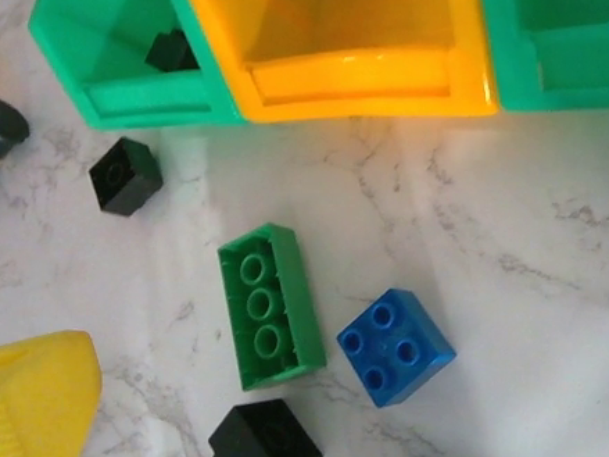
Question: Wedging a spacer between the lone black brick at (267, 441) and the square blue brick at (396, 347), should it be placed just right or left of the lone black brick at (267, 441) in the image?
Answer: Right

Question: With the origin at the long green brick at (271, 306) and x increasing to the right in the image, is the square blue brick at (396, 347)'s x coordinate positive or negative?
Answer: Positive

